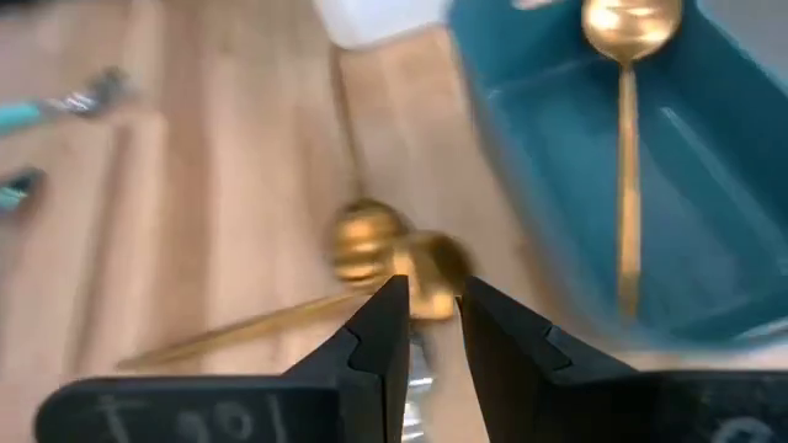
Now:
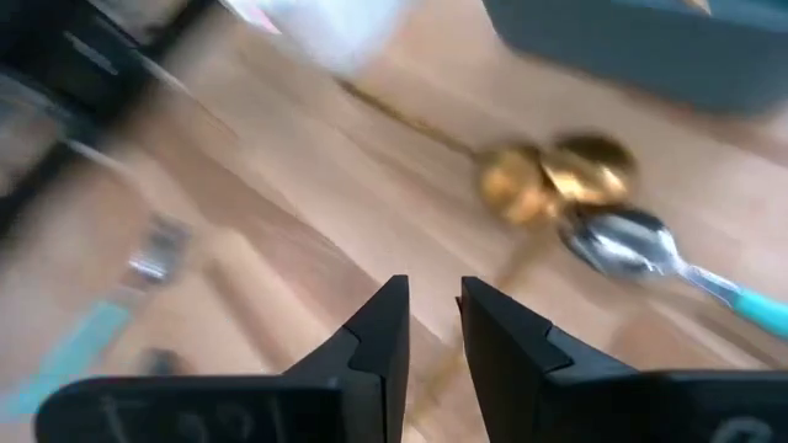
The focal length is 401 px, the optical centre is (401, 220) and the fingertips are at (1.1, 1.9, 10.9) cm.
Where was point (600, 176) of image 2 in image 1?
[432, 290]
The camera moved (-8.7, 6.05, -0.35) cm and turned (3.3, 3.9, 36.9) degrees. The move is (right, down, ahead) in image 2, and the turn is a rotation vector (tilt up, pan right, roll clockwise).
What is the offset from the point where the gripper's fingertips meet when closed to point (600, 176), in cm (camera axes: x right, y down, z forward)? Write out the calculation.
In image 1: (432, 290)
Lens distortion: small
With the camera's turn undone = (432, 290) rotated by (-3.3, -3.9, -36.9) degrees = (450, 288)
Disparity in x = 450 - 600 = -150 px
Pixels from centre = 450 - 401 = 49 px
Depth = (focal length * move right - pixels from centre * move ahead) / disparity = (401 * (-8.7) - 49 * (-0.35)) / (-150) = (-3488.7 - (-17.15)) / (-150) = -3471.55 / (-150) = 23.1 cm
Right of the camera = (x - centre x) * depth / focal length = (600 - 401) * 23.1 / 401 = 11.5 cm
Down from the camera = (y - centre y) * depth / focal length = (176 - 220) * 23.1 / 401 = -2.5 cm
From the fingertips = (right, down, depth) - fingertips = (11.5, -2.5, 23.1) - (1.1, 1.9, 10.9) = (10.4, -4.4, 12.2) cm
Would the fingertips close on that exact spot? no
